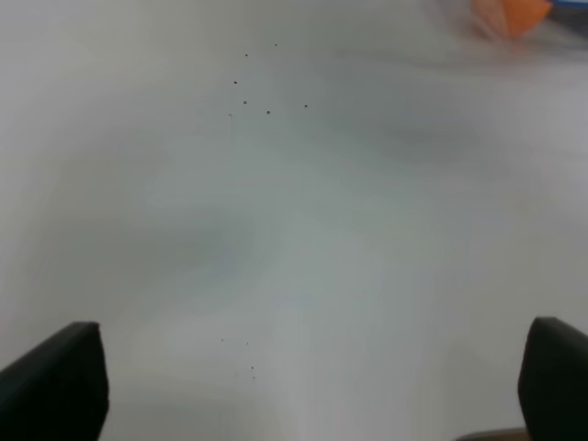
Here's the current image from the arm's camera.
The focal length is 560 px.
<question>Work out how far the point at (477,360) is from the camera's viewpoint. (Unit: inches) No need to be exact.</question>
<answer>12 in, roughly.</answer>
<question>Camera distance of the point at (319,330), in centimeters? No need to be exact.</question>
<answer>Somewhere near 32 cm.</answer>
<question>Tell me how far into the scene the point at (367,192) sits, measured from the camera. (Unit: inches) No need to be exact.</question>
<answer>15 in or so.</answer>
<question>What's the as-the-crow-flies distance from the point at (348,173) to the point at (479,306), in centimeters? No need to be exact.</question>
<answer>I'd say 13 cm.</answer>
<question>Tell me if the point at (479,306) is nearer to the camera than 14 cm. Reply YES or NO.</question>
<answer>NO.</answer>
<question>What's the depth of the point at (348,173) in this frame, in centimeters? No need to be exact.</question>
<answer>Around 40 cm.</answer>
